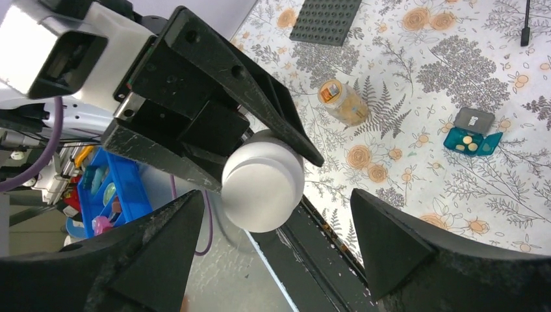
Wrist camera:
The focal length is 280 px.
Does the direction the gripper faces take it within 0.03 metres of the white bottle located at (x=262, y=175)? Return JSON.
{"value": true}

